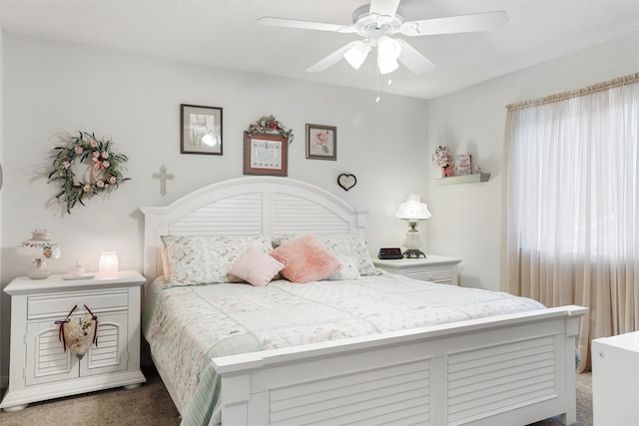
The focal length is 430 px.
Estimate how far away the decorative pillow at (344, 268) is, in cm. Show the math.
Opposite edges: (327, 277), (360, 277)
Physical span ≈ 24.8 cm
Span in pixels = 360 - 327 = 33 px
Distance = focal length × physical span / span in pixels = 430 × 24.8 / 33 = 323.2 cm
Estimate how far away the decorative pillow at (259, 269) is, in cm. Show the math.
Opposite edges: (239, 256), (272, 280)
Physical span ≈ 28.3 cm
Span in pixels = √((272 - 239)² + (280 - 256)²) = 41 px
Distance = focal length × physical span / span in pixels = 430 × 28.3 / 41 = 296.8 cm
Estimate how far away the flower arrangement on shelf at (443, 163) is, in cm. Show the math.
Opposite edges: (436, 147), (453, 175)
Physical span ≈ 34.0 cm
Span in pixels = √((453 - 436)² + (175 - 147)²) = 33 px
Distance = focal length × physical span / span in pixels = 430 × 34.0 / 33 = 443.0 cm
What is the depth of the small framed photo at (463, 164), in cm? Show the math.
Opposite edges: (463, 154), (463, 175)
Physical span ≈ 20.6 cm
Span in pixels = 175 - 154 = 21 px
Distance = focal length × physical span / span in pixels = 430 × 20.6 / 21 = 421.8 cm
